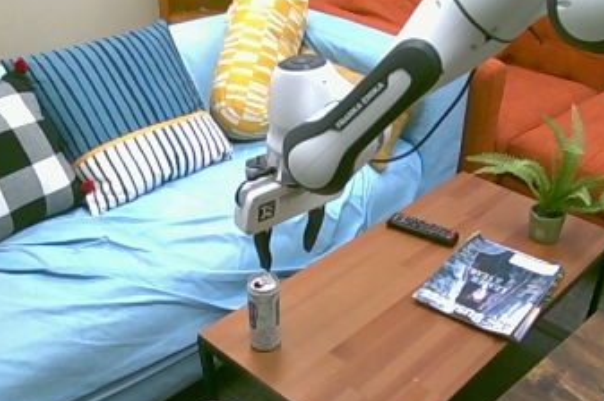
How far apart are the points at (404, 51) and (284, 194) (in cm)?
34.4
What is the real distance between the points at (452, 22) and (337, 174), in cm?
22.8
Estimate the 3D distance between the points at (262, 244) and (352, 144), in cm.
31.2
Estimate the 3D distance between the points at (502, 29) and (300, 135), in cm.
27.1
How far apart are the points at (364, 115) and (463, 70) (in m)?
0.124
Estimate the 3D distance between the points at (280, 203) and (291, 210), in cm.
3.1
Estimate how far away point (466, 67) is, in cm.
81.2
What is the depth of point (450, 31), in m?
0.785
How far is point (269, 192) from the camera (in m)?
1.041
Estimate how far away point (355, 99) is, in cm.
83.7
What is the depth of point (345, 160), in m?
0.878
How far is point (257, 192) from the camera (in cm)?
102.5
